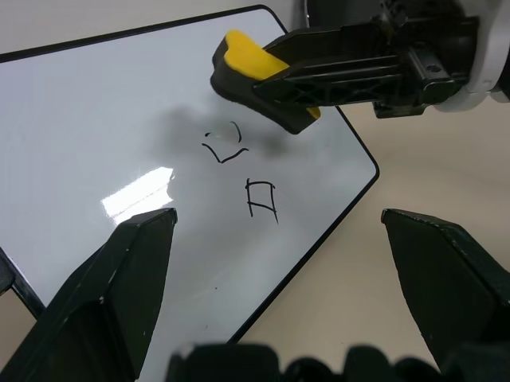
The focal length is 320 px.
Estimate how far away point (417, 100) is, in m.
0.143
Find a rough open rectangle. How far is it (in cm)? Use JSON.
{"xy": [224, 145], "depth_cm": 22.6}
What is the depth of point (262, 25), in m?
0.298
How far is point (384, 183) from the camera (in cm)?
31.9
